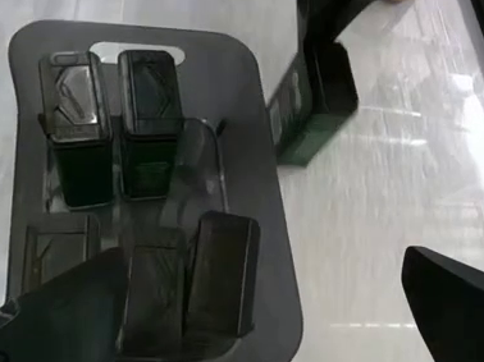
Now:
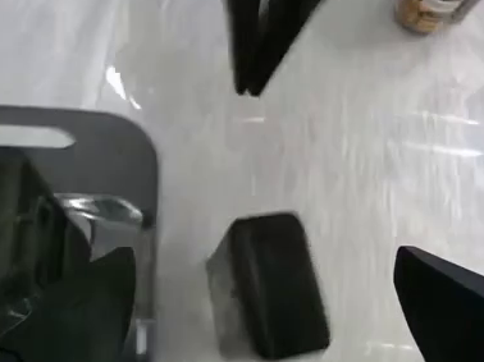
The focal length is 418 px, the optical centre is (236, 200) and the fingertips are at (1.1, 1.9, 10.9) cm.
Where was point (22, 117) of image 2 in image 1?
[159, 37]
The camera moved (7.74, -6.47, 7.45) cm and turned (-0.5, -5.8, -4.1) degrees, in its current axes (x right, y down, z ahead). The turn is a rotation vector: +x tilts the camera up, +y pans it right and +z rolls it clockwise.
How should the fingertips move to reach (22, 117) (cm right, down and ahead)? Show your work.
Same point in image 1: (159, 37)
Lens distortion: small
Without the rotation = (159, 37) rotated by (0.5, 5.8, 4.1) degrees = (214, 31)
Shift in x = 214 - 22 = 192 px
Pixels from centre = 214 - 236 = -22 px
Depth = (focal length · move right - pixels from centre · move ahead) / shift = (418 · 7.74 - (-22) · 7.45) / 192 = (3235.32 - (-163.9)) / 192 = 3399.22 / 192 = 17.7 cm
Right of the camera = (x - centre x) · depth / focal length = (22 - 236) · 17.7 / 418 = -9.1 cm
Down from the camera = (y - centre y) · depth / focal length = (117 - 200) · 17.7 / 418 = -3.5 cm
From the fingertips = (right, down, depth) - fingertips = (-9.1, -3.5, 17.7) - (1.1, 1.9, 10.9) = (-10.2, -5.4, 6.8) cm
Between the fingers? no
